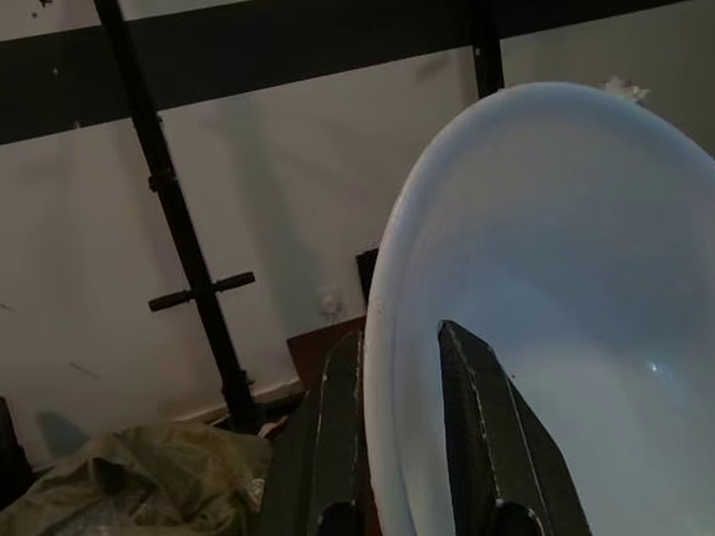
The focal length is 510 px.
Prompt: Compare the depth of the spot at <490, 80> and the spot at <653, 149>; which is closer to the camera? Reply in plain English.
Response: The spot at <653, 149> sits closer.

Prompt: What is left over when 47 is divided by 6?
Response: The remainder is 5.

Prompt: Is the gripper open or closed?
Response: The gripper is closed on the rim of the dish.

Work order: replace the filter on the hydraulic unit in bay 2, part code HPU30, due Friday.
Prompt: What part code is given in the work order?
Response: The part code is HPU30.

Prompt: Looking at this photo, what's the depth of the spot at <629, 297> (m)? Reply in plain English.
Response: 0.154 m from the camera.

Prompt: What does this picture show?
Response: A dark gripper holds a white bowl-like dish by its rim in a dim room, with a black pole, a pale wall and a crumpled olive-brown cloth behind it.

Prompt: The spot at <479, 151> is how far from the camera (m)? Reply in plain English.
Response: Looks like 0.117 m.

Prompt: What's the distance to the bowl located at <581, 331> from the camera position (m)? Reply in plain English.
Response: 0.154 m, roughly.

